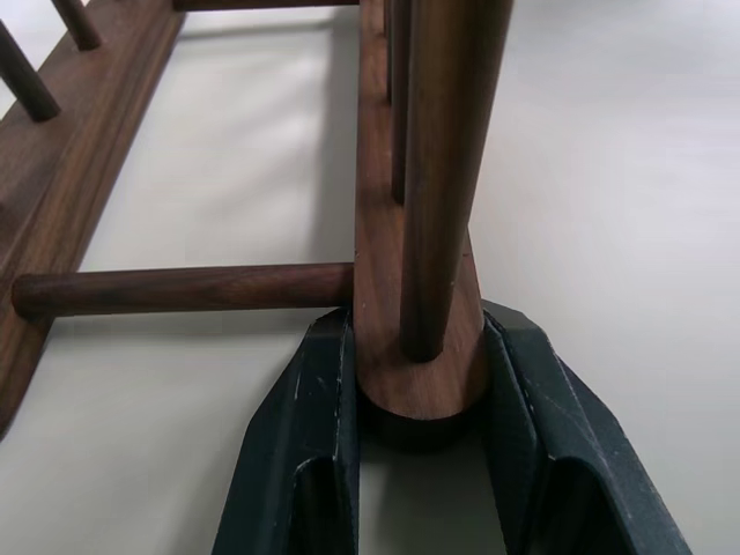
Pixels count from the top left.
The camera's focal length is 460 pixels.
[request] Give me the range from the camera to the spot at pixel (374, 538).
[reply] 0.079 metres
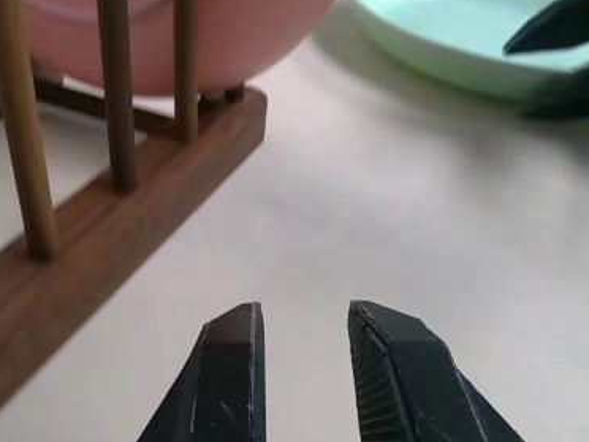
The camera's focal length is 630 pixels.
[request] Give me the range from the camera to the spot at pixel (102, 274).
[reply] 0.174 metres
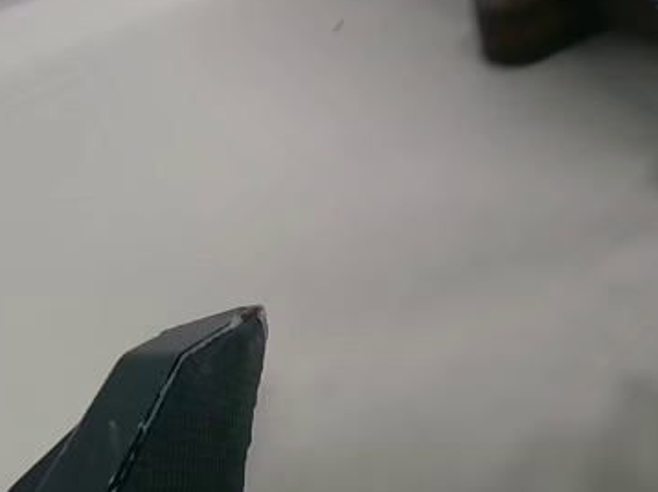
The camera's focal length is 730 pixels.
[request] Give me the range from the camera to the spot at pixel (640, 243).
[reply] 0.138 metres
